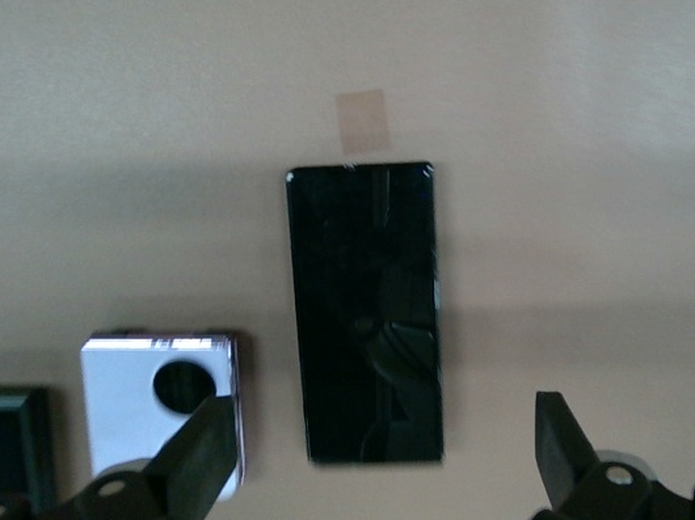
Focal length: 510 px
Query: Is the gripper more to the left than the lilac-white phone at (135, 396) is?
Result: No
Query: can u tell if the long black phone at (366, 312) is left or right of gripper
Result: Left
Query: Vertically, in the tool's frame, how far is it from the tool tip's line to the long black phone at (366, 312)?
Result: Up 0.5 cm
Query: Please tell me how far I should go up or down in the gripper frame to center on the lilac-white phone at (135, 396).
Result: Down 3.9 cm
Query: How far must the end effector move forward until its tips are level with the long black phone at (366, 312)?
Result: 8.8 cm
